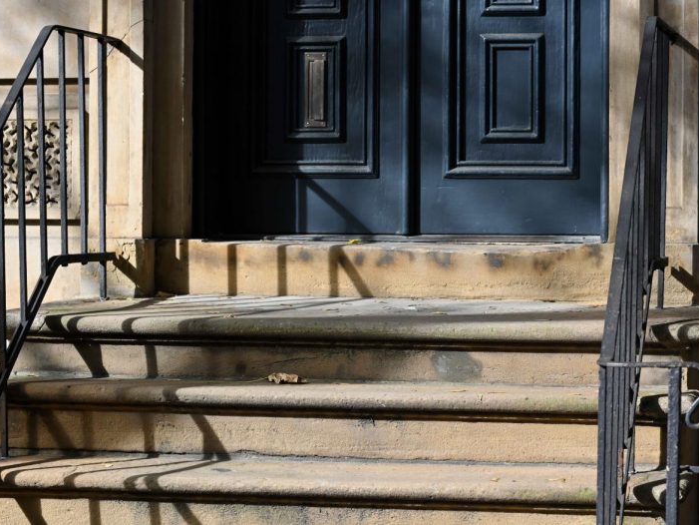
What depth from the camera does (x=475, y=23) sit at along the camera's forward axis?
17.9 feet

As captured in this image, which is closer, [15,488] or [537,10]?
[15,488]

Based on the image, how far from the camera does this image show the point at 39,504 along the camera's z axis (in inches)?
157

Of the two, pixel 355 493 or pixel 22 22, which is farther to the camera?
pixel 22 22

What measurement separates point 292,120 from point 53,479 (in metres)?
2.33

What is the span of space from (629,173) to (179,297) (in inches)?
86.5

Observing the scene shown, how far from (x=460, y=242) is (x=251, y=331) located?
150cm

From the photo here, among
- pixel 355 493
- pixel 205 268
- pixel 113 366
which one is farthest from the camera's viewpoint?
pixel 205 268

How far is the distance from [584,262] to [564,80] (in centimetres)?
94

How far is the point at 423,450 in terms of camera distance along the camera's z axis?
399cm

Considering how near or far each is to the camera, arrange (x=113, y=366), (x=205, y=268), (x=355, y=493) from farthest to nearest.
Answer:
(x=205, y=268), (x=113, y=366), (x=355, y=493)

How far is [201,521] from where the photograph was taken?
153 inches

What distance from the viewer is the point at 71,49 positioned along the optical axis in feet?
17.4

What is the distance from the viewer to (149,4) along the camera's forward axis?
5.23 metres

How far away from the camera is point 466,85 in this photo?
547 cm

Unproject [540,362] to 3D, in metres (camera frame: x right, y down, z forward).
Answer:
(0.67, 0.35, 4.18)

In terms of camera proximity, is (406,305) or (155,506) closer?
(155,506)

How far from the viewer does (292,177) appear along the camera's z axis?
222 inches

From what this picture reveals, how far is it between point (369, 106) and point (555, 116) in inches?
33.9

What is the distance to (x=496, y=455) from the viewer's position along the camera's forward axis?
3969mm

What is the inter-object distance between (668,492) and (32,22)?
3.61 m

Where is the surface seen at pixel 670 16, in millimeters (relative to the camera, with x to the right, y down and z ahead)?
(1307, -1001, 4844)

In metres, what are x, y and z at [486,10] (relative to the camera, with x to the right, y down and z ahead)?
(0.62, -1.15, 5.43)
